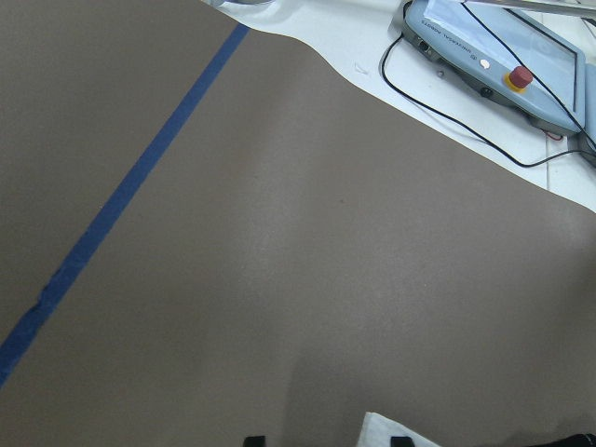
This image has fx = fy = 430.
Comparing the point at (101, 103) and the point at (362, 429), the more distant object is the point at (101, 103).
The distance from the camera to the point at (365, 164) is 32 centimetres.
The distance between the lens and the point at (507, 385) is 28 centimetres.
Of the point at (113, 90) and the point at (443, 166), the one in front from the camera's view is the point at (113, 90).
